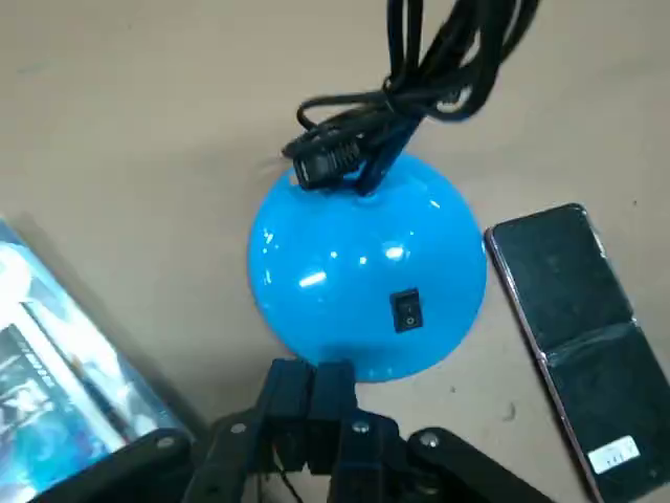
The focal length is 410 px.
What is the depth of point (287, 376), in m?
0.12
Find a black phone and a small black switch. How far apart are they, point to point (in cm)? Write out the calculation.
Black phone: pixel (575, 314), depth ≈ 24.7 cm
Small black switch: pixel (407, 309), depth ≈ 20.7 cm
Offset in the image plane ≈ 11.0 cm
Depth offset = 24.7 - 20.7 = 4.0 cm
Distance = √(offset in the image plane² + depth offset²) = √(11.0² + 4.0²) = 11.7 cm
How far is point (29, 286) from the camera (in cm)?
19.7
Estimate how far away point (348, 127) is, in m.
0.17
